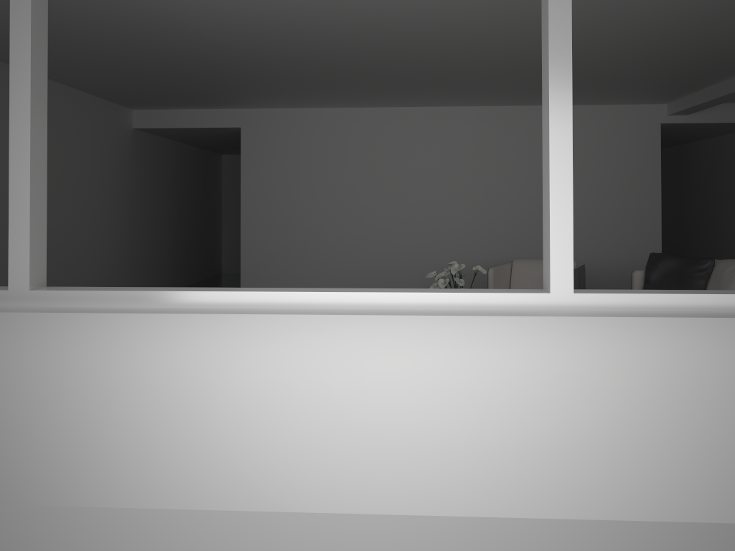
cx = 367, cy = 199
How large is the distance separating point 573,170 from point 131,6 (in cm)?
561

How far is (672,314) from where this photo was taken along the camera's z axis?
210 centimetres

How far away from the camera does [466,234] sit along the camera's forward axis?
25.8ft

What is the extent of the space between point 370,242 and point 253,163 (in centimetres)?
178

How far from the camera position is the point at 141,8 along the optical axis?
402 centimetres

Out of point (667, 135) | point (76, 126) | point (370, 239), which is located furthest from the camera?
point (667, 135)

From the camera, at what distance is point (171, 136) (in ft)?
29.7

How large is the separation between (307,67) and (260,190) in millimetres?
2667

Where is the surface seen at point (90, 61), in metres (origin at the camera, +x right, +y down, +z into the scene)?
(-2.39, -1.19, 5.44)

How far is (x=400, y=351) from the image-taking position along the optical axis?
2.54 metres

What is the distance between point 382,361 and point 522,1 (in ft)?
8.13

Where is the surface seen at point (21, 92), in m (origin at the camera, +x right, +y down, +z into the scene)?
(-1.27, -0.39, 2.31)

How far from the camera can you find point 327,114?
797cm

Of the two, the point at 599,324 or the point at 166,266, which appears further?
the point at 166,266

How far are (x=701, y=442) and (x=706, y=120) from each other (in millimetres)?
6265

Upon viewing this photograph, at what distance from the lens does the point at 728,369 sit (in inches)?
97.0

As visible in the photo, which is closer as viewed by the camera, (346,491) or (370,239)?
(346,491)

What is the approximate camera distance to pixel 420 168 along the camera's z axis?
790 cm

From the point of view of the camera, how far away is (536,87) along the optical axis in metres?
6.68

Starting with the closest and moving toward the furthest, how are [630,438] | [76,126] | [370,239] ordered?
[630,438] → [76,126] → [370,239]

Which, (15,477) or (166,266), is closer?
(15,477)

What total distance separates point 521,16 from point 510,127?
3747mm

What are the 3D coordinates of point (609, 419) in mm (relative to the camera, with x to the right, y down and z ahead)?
(950, 865, 2487)
